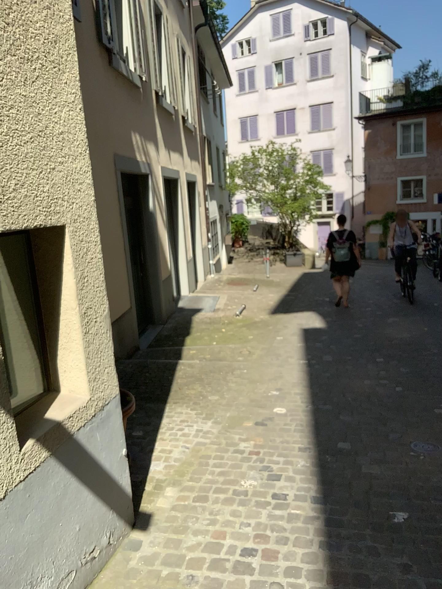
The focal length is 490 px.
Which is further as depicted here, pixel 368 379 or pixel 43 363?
pixel 368 379

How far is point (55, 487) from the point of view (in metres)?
1.87

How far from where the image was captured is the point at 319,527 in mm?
2400

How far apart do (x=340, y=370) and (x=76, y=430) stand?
347 cm

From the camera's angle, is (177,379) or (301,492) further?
(177,379)

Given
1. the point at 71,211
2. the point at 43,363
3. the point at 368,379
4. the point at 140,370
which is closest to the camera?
the point at 71,211

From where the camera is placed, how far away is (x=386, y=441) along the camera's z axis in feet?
10.9

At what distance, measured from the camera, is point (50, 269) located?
2041mm

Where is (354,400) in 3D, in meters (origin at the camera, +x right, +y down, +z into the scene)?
(1.11, 0.90, 4.11)

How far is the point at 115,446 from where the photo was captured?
234 cm

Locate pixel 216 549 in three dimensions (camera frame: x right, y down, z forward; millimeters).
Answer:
(-25, 1183, 2264)

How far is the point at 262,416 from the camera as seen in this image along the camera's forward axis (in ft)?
12.7

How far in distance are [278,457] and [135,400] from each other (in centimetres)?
146

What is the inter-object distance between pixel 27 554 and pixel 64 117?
163 cm

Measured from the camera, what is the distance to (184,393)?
452 cm

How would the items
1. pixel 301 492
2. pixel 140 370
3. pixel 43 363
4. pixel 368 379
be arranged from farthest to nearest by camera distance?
pixel 140 370 > pixel 368 379 > pixel 301 492 > pixel 43 363

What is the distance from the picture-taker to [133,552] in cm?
228

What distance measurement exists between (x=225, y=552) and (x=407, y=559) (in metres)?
0.80

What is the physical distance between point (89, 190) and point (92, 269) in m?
0.34

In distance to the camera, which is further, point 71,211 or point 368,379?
point 368,379

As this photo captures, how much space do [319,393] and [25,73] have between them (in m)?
3.45

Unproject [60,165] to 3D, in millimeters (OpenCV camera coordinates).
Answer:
(-639, -501, 1941)

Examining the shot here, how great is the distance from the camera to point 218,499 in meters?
2.69
